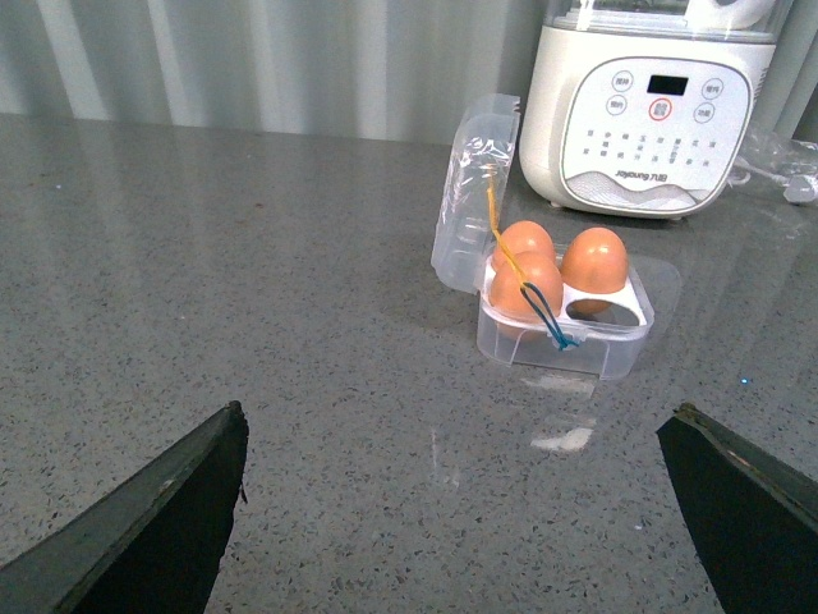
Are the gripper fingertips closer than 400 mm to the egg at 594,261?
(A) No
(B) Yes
(B)
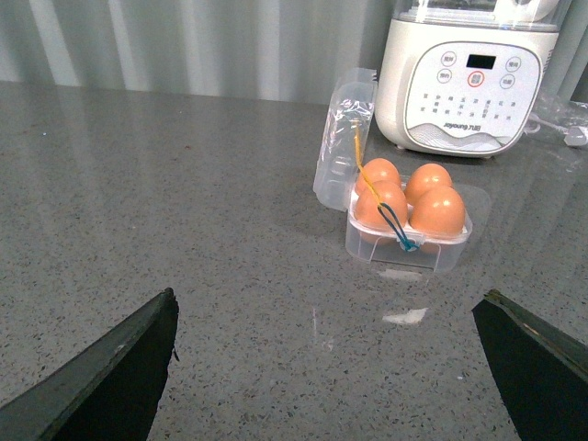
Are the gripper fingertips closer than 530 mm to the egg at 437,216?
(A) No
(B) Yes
(B)
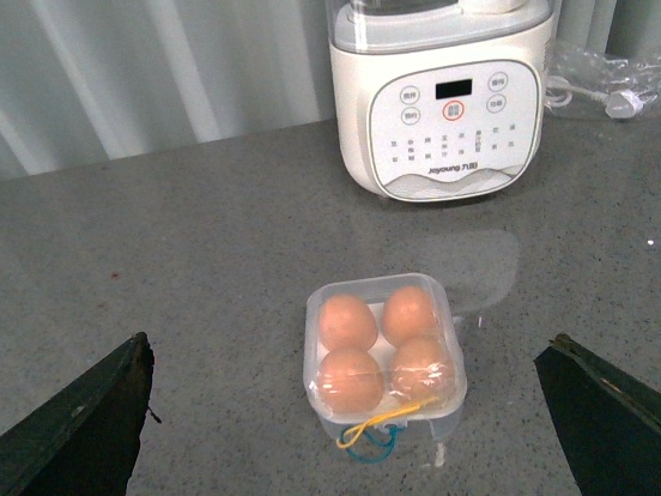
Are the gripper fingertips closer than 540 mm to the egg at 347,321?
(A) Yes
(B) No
(A)
